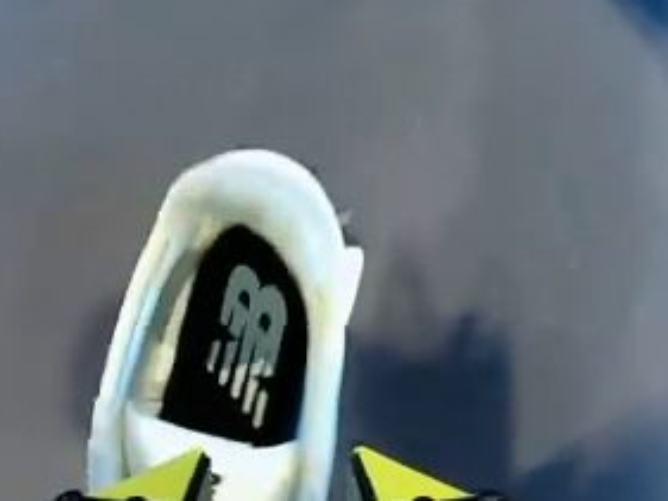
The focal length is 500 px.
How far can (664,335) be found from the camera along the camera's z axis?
0.263 metres

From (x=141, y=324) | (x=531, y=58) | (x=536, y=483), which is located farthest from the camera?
(x=531, y=58)

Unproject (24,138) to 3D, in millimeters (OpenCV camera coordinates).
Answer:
(-165, -62, 229)

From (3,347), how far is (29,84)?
0.146 meters

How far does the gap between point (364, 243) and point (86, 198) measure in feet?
0.465

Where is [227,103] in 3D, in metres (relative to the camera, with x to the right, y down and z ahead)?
(-0.053, -0.075, 0.243)

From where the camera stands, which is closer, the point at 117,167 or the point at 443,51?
the point at 117,167

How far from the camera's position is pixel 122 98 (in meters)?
0.237

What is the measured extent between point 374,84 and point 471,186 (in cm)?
7.3

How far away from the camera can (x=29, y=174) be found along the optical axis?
22.8cm

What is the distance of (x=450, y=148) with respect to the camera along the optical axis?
0.255 m

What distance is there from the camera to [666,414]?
0.853 ft

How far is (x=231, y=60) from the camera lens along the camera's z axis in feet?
0.805

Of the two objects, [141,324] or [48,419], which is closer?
[141,324]

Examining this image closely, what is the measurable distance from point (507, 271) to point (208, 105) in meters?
0.176

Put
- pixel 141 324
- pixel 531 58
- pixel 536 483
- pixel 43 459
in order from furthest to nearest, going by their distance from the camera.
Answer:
pixel 531 58 → pixel 536 483 → pixel 43 459 → pixel 141 324

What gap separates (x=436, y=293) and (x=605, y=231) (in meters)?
0.113

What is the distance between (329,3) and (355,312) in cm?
16.7

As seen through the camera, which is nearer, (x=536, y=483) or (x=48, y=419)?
(x=48, y=419)

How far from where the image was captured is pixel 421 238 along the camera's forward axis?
249 millimetres

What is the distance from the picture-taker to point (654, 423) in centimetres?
25.8

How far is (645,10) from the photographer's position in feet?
0.934

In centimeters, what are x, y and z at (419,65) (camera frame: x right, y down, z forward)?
(4.8, -10.0, 25.7)
